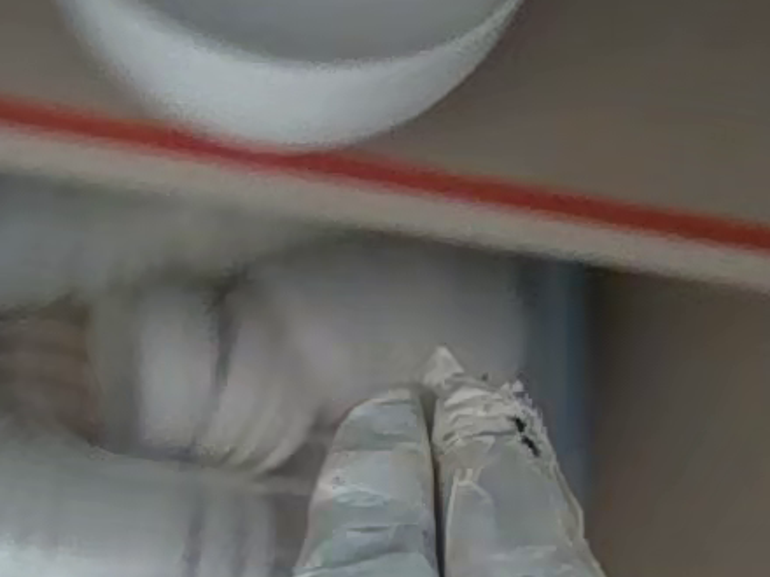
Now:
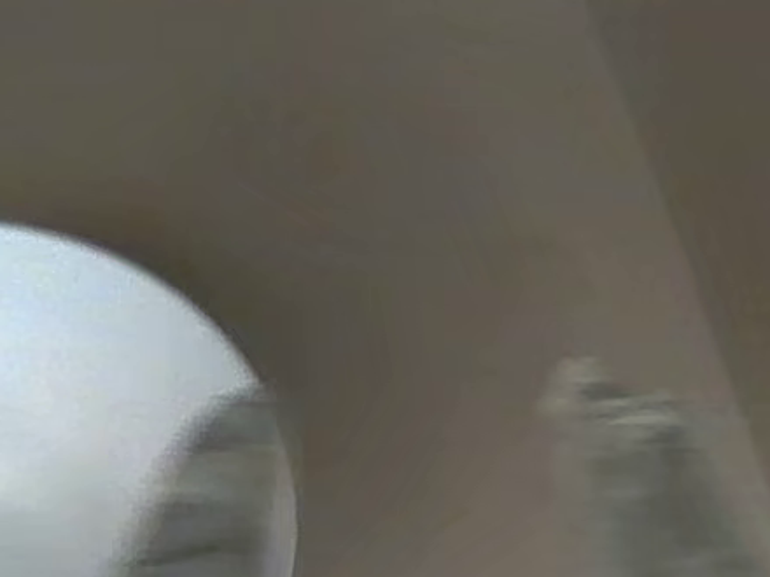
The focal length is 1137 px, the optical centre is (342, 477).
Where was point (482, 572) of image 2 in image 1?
[653, 95]
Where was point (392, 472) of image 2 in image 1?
[595, 13]
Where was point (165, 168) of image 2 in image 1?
out of view
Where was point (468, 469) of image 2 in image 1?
[656, 23]
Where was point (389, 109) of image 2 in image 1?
out of view
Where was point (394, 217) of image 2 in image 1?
out of view
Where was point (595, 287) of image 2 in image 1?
out of view
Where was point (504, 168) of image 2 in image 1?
out of view
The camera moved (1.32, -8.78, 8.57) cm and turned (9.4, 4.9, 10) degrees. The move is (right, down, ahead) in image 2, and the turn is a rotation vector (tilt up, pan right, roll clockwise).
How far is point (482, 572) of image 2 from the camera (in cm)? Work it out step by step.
Match in image 1: (653, 95)
Lens distortion: small
Corrected for the turn = (653, 95) rotated by (-9.4, -4.9, -10) degrees = (489, 261)
Disparity in y = 261 − 572 = -311 px
Pixels from centre = 261 − 477 = -216 px
Depth = (focal length × move down − pixels from centre × move ahead) ÷ disparity = (1137 × (-8.78) − (-216) × 8.57) ÷ (-311) = (-9982.86 − (-1851.12)) ÷ (-311) = -8131.74 ÷ (-311) = 26.1 cm
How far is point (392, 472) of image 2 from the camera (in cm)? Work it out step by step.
Match in image 1: (595, 13)
Lens distortion: small
Corrected for the turn = (595, 13) rotated by (-9.4, -4.9, -10) degrees = (421, 196)
Disparity in y = 196 − 472 = -276 px
Pixels from centre = 196 − 477 = -281 px
Depth = (focal length × move down − pixels from centre × move ahead) ÷ disparity = (1137 × (-8.78) − (-281) × 8.57) ÷ (-276) = (-9982.86 − (-2408.17)) ÷ (-276) = -7574.69 ÷ (-276) = 27.4 cm
